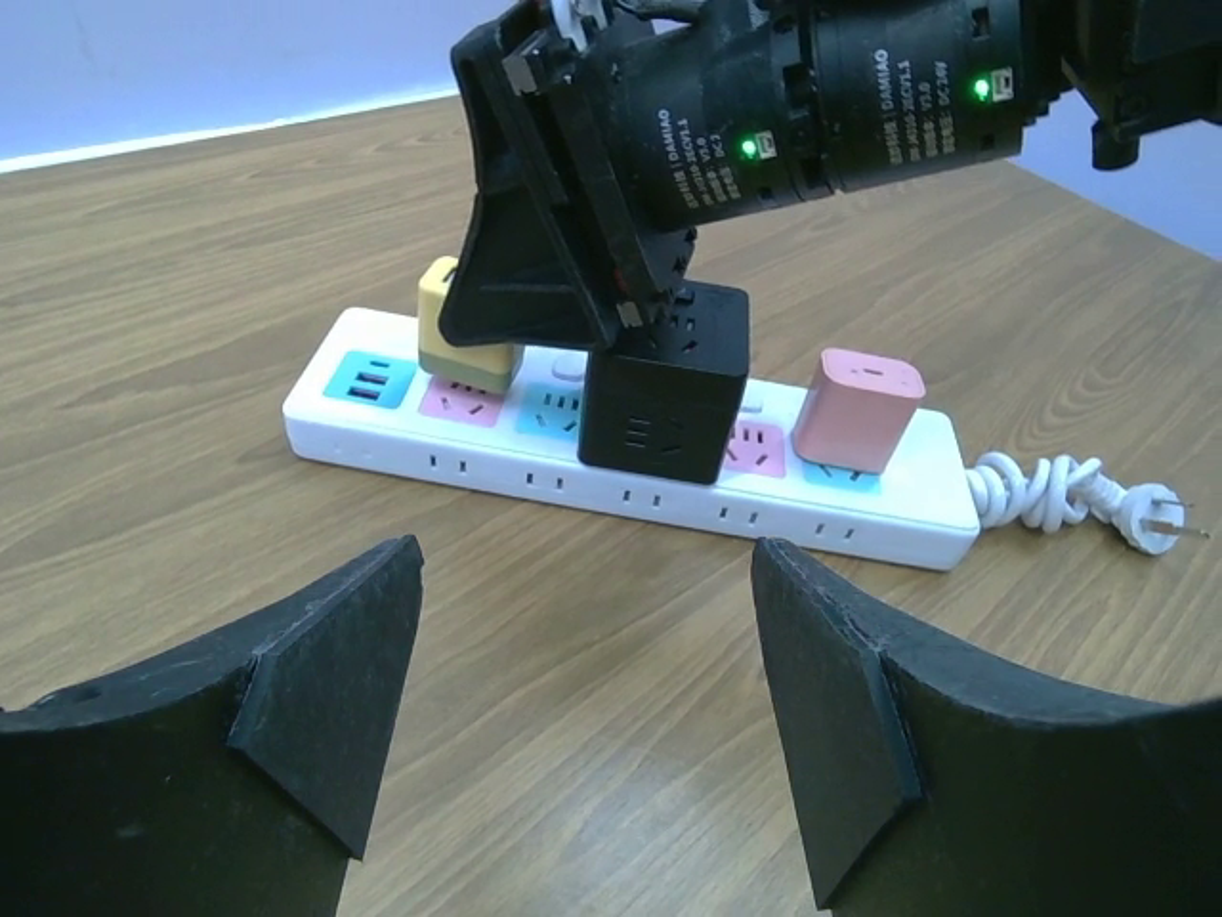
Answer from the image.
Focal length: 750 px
Input: If a line-scan sensor read this frame column by column starting from the left edge, which would it capture first, the pink plug at pixel 863,400 or the power strip at pixel 363,409?
Output: the power strip
Input: If the pink plug at pixel 863,400 is nudged a bit to the right in the camera view, does the horizontal gap between it and the power strip at pixel 363,409 shrink?
Output: no
